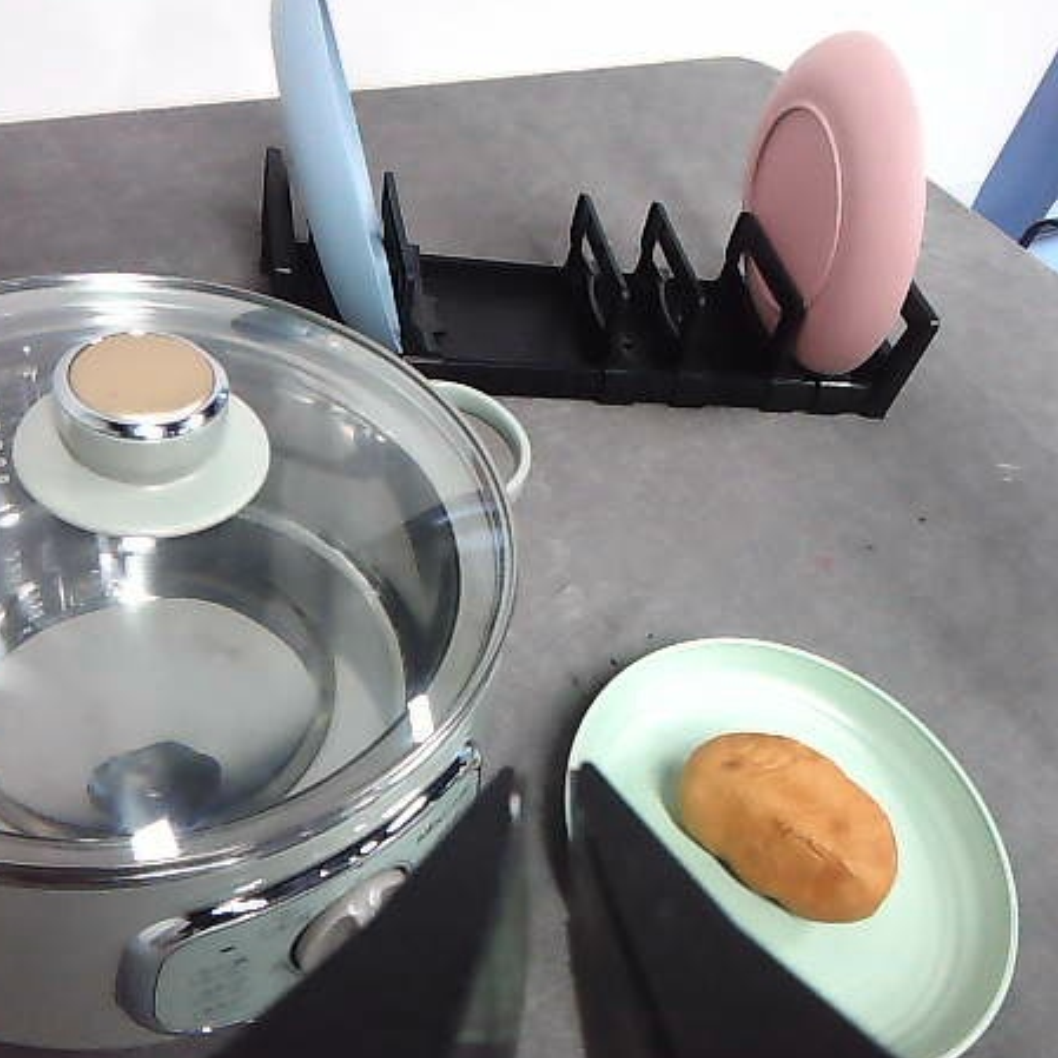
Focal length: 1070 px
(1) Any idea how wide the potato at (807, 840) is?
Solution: 63 millimetres.
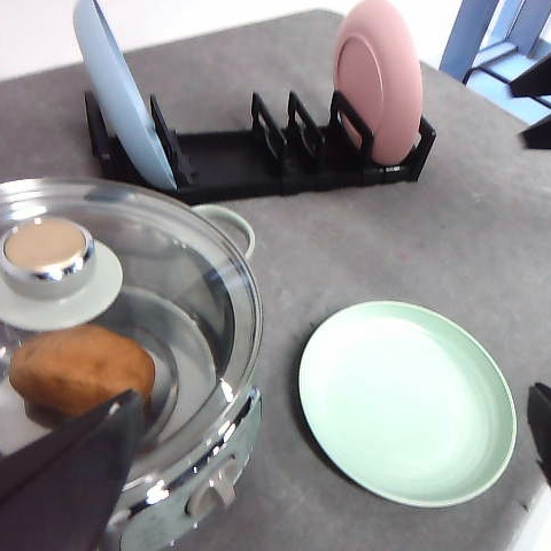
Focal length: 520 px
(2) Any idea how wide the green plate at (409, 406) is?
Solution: 203 millimetres.
